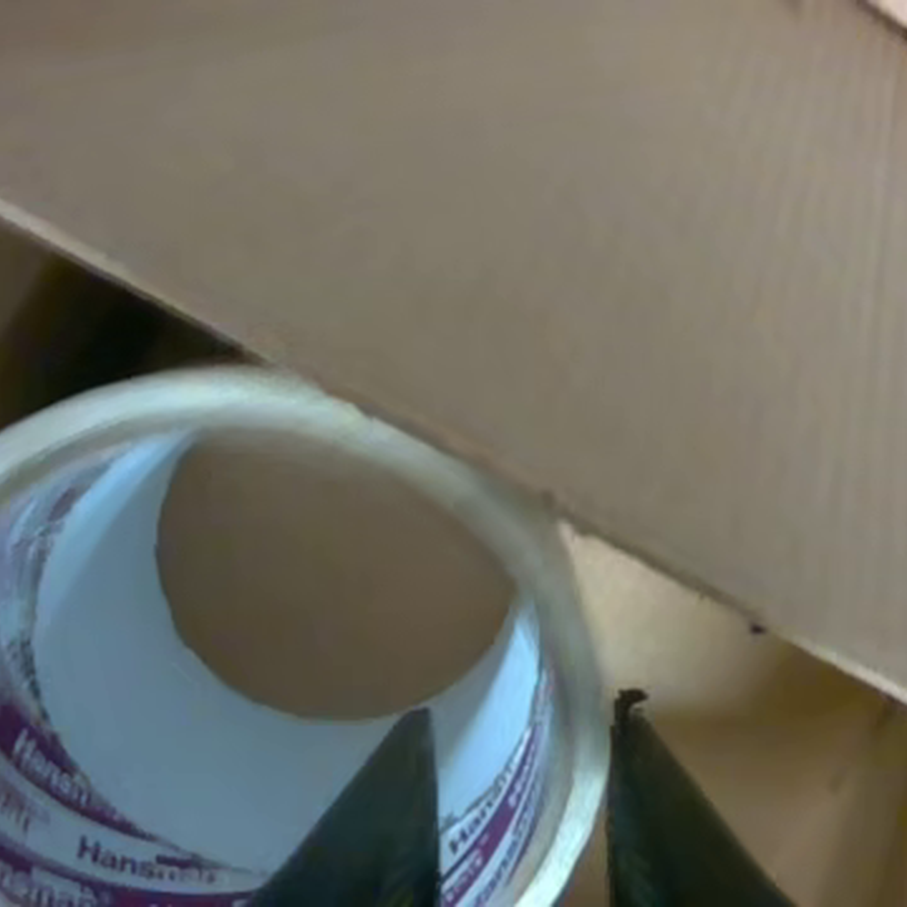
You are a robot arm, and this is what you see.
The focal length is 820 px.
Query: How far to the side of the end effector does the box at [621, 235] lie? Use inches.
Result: 0.4 inches right.
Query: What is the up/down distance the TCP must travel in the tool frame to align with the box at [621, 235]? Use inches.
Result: 2.1 inches up.
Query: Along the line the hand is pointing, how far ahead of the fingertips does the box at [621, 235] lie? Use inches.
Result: ~0.9 inches.
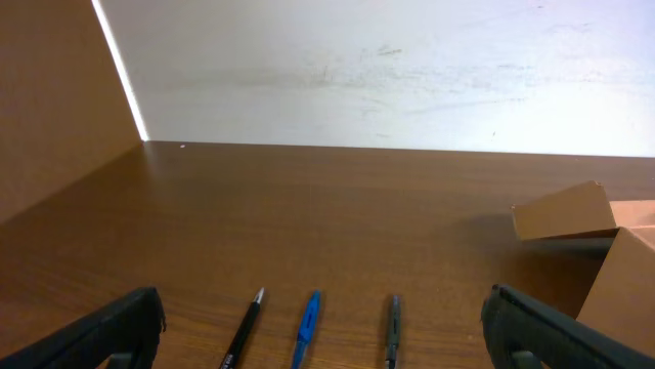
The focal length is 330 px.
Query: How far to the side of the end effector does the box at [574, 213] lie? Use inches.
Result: 8.2 inches right.
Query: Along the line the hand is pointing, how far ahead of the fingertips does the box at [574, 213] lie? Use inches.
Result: ~6.6 inches.
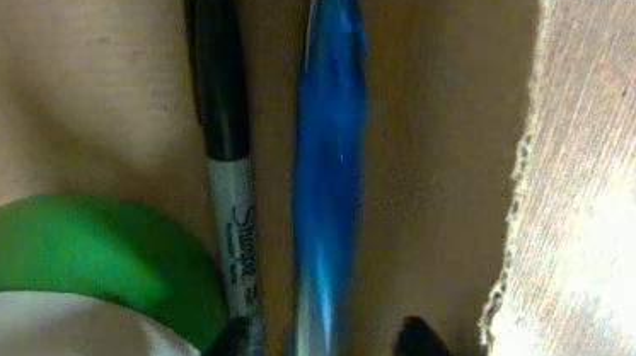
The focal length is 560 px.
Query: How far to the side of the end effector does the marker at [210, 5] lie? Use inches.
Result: 1.3 inches left.
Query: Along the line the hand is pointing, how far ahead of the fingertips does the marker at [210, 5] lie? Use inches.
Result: ~2.9 inches.
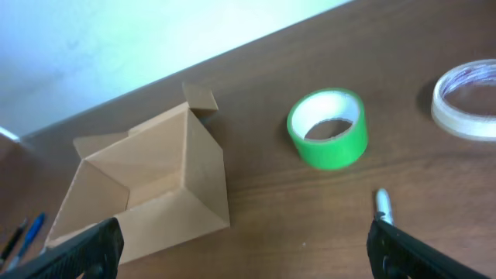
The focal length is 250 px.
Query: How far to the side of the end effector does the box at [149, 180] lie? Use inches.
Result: 6.7 inches left.
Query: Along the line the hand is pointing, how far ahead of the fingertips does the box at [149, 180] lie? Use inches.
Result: ~11.5 inches.
